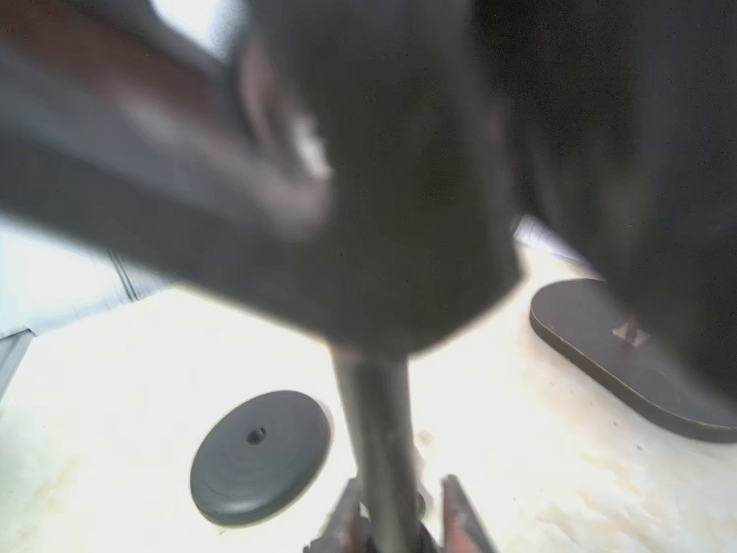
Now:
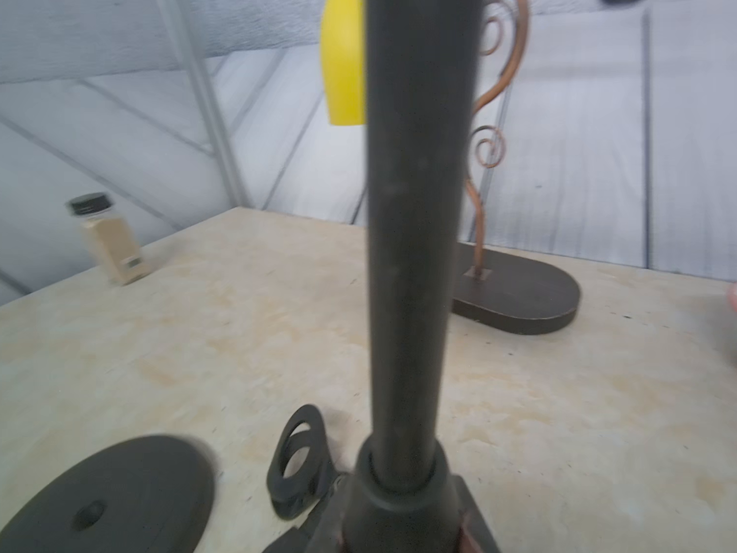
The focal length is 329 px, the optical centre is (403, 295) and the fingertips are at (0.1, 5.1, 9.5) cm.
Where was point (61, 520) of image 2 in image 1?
[241, 434]
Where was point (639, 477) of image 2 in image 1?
out of view
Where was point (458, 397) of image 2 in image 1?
[553, 470]
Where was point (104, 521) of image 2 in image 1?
[261, 445]
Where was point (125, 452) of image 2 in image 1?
[280, 399]
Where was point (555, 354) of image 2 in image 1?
[707, 474]
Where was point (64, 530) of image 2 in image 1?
[242, 441]
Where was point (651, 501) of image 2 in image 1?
out of view
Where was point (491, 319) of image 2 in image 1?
[625, 395]
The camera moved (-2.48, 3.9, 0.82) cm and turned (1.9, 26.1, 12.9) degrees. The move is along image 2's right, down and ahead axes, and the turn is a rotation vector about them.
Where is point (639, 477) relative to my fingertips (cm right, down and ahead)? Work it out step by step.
Same point in image 1: out of view, so can't triangulate
Depth by eye ≈ 20.7 cm
Right of the camera ≈ 14.9 cm
Down from the camera ≈ 10.7 cm
Offset = (right, down, depth) - fingertips = (14.9, 10.7, 20.7) - (0.1, 5.1, 9.5) = (14.8, 5.6, 11.2) cm
Between the fingers? no
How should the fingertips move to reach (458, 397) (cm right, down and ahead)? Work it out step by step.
Same point in image 1: (553, 470)
Lens distortion: small, but non-square pixels can throw off triangulation
Depth by eye ≈ 26.4 cm
Right of the camera ≈ 4.4 cm
Down from the camera ≈ 7.6 cm
Offset = (right, down, depth) - fingertips = (4.4, 7.6, 26.4) - (0.1, 5.1, 9.5) = (4.3, 2.5, 16.9) cm
Between the fingers? no
